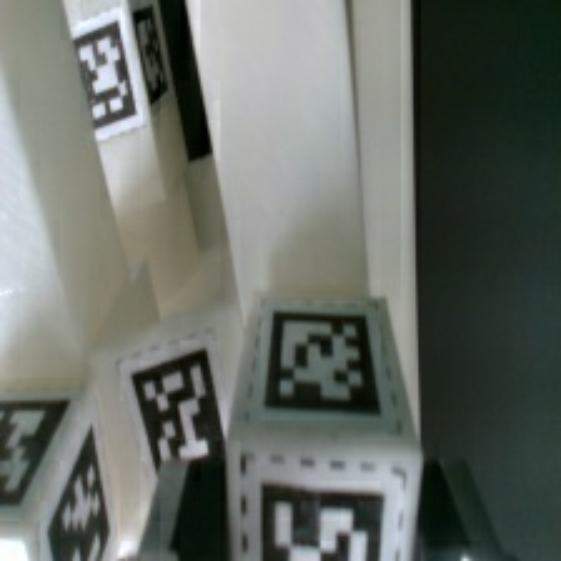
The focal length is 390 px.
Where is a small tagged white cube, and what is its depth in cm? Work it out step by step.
Position in the image: (326, 459)
Opposite edges: (231, 430), (414, 430)
Apparent span = 414 - 231 = 183 px
True span ≈ 2.9 cm
Depth = focal length × true span / apparent span = 390 × 2.9 / 183 = 6.2 cm
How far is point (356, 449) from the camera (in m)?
0.062
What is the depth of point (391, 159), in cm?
15.7
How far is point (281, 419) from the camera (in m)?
0.064
